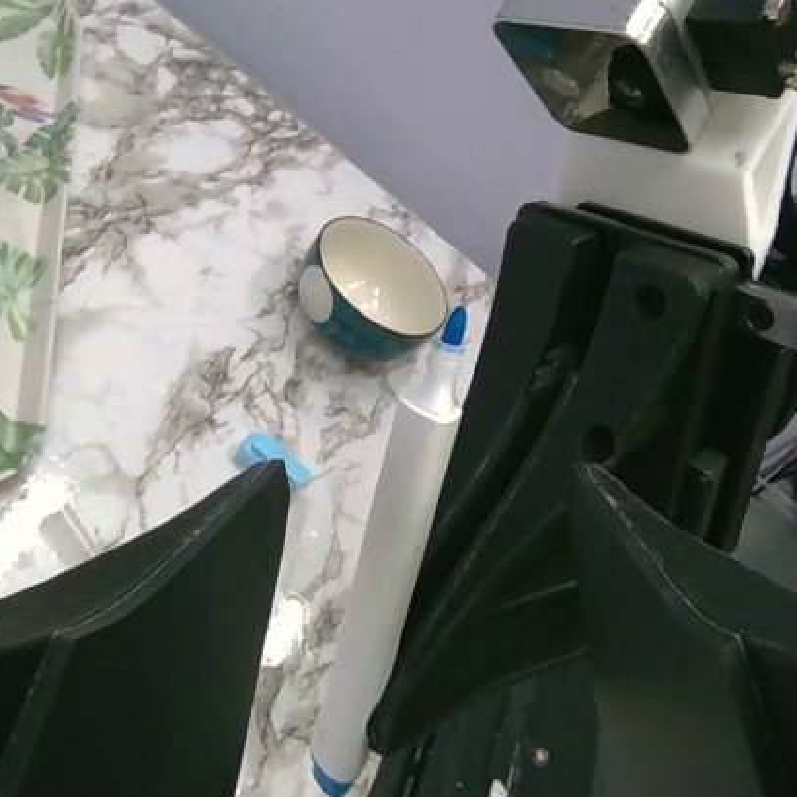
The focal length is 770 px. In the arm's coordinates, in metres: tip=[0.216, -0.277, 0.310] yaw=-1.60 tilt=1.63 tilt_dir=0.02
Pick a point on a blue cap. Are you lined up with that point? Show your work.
Blue cap: pixel (334, 788)
Spot straight below the gripper: (426, 479)
Error right in the picture ≈ 0.016 m (as if seen from straight overhead; perspective puts the point's pixel left of the landing spot)
Error up in the picture ≈ -0.039 m
Picture right, in the arm's axes = (cos(yaw), sin(yaw)) = (cos(-1.60), sin(-1.60)) = (-0.029, -1.000)
Picture up, in the arm's axes = (-sin(yaw), cos(yaw)) = (1.000, -0.029)
Move = error right × picture right + error up × picture up = 0.016 × (-0.029, -1.000) + (-0.039) × (1.000, -0.029) = (-0.039, -0.015) m
Target = tip + move = (0.216, -0.277) + (-0.039, -0.015) = (0.177, -0.292) m
Distance to move = √((-0.039)² + (-0.015)²) = 0.042 m
Lined up (within 0.02 m)? 0.042 ≥ 0.02, so no
